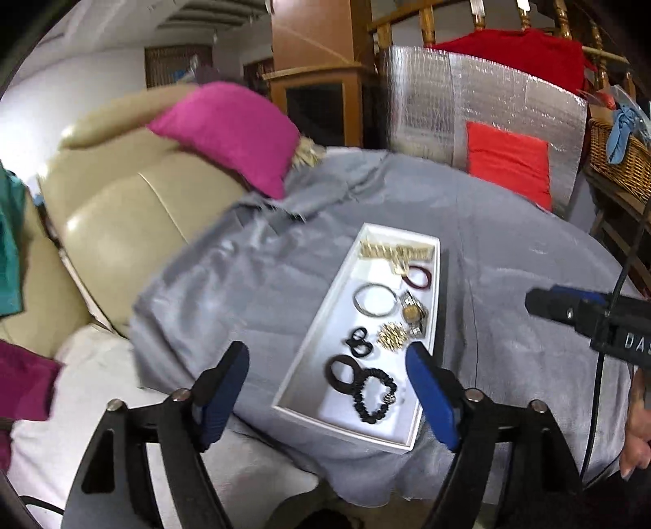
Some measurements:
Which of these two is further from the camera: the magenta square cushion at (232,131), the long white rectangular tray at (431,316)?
The magenta square cushion
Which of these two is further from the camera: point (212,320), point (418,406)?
Point (212,320)
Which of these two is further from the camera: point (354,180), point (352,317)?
Point (354,180)
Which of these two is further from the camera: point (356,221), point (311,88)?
Point (311,88)
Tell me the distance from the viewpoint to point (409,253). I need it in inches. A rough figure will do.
16 inches
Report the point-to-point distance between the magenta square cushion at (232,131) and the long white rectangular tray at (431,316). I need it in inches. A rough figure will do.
22 inches
